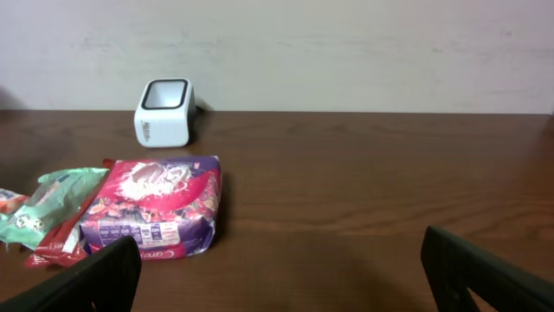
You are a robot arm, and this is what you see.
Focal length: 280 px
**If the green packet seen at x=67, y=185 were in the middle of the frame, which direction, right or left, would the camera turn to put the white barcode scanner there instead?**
right

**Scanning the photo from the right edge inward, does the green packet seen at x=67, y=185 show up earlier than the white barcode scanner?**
no

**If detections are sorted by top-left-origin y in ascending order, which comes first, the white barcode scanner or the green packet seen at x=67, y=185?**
the white barcode scanner

